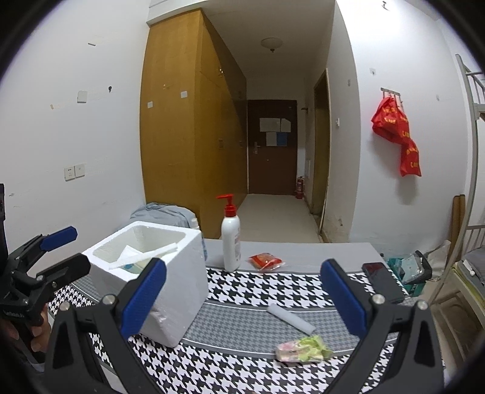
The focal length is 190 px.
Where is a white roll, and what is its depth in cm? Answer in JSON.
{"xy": [290, 318], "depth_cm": 29.9}
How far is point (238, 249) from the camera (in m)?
0.466
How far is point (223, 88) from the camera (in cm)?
193.9
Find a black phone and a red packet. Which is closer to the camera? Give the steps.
Black phone: pixel (381, 281), depth ≈ 34.4 cm
Red packet: pixel (265, 261), depth ≈ 46.7 cm
Comparison: 34.4 < 46.7
Answer: black phone
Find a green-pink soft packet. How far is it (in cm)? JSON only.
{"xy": [303, 352], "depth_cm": 21.0}
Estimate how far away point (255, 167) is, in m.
3.892
